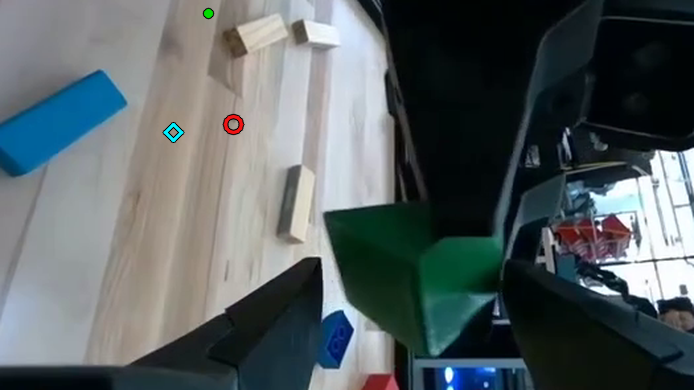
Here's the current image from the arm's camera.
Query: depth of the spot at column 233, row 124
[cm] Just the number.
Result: 38
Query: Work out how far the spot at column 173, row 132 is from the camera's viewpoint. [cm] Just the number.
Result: 32
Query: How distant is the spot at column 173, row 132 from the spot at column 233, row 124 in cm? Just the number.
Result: 6
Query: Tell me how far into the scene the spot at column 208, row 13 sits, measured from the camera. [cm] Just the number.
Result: 37
